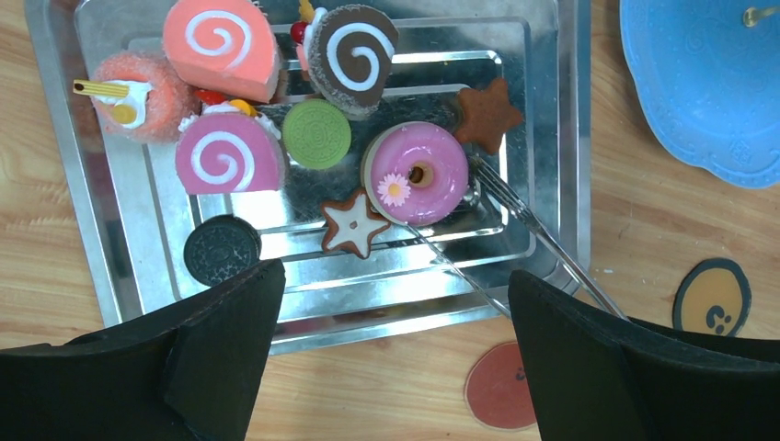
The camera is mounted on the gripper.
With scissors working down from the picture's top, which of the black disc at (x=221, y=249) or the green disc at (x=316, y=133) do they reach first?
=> the green disc
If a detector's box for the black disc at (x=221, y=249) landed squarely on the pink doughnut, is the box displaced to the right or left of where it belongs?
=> right
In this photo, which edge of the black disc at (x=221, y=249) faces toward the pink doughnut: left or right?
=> right
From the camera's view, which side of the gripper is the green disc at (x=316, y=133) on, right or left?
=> left
